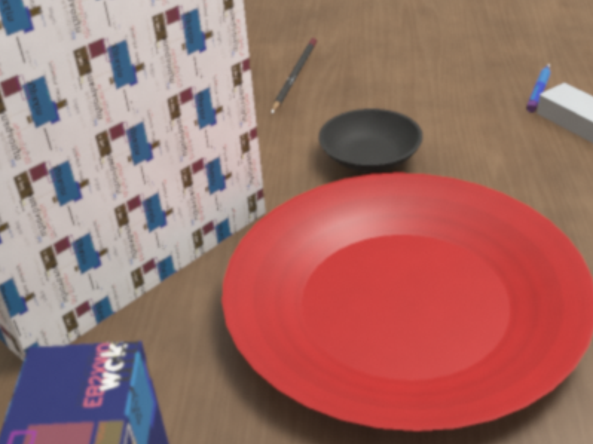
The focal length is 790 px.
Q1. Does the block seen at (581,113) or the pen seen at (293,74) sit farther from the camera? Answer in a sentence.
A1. Of the block seen at (581,113) and the pen seen at (293,74), the one with the larger depth is the pen.

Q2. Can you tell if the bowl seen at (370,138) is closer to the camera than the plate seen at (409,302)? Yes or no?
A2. No

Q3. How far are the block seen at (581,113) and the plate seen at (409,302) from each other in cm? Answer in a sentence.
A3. The block seen at (581,113) and the plate seen at (409,302) are 25.7 cm apart.

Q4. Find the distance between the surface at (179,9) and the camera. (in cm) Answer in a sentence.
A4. The estimated depth of the surface at (179,9) from the camera is 46.7 cm.

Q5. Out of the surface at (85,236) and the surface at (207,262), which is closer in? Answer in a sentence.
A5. From the camera's viewpoint, the closer of the surface at (85,236) and the surface at (207,262) is the surface at (85,236).

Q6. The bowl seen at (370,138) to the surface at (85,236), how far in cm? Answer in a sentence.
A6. The distance separating the bowl seen at (370,138) and the surface at (85,236) is roughly 27.9 cm.

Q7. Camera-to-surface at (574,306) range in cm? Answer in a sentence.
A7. The camera is separated from the surface at (574,306) by 48.5 cm.

